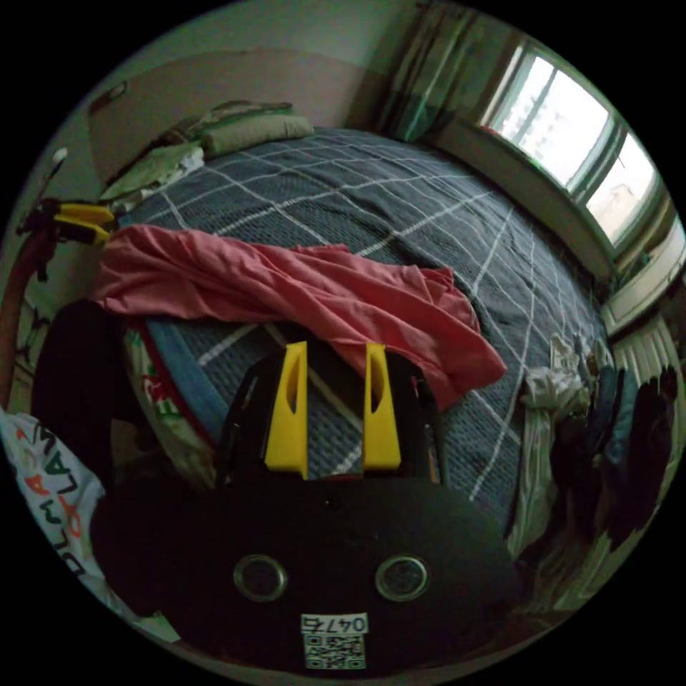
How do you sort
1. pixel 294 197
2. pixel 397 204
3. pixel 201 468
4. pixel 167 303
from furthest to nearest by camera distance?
pixel 397 204
pixel 294 197
pixel 167 303
pixel 201 468

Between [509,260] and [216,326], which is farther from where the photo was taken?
[509,260]

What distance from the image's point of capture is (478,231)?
1.605 feet

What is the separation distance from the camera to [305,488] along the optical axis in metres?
0.047

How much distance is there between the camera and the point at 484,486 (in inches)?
8.07

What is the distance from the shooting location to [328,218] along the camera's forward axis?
0.329 meters

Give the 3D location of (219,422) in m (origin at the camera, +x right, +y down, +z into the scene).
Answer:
(-0.126, 0.075, 0.171)

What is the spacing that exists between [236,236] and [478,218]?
0.773 metres

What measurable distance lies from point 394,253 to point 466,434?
1.024 ft

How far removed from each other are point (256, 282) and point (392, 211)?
370mm

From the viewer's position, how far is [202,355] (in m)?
0.189

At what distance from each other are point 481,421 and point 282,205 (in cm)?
50.7

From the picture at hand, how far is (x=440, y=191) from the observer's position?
0.549 m

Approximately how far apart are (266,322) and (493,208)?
116.6 centimetres

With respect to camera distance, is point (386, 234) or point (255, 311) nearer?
point (255, 311)

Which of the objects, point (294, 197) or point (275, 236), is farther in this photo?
point (294, 197)

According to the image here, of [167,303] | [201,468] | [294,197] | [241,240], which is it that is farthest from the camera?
[294,197]

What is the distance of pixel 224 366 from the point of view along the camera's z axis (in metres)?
0.193

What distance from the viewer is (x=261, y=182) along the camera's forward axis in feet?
1.156

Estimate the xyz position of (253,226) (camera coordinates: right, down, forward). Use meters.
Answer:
(-0.155, -0.204, 0.280)

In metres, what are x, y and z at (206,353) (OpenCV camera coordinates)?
(-0.155, 0.005, 0.191)

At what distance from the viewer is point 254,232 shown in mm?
275

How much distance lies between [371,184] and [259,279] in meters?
0.465
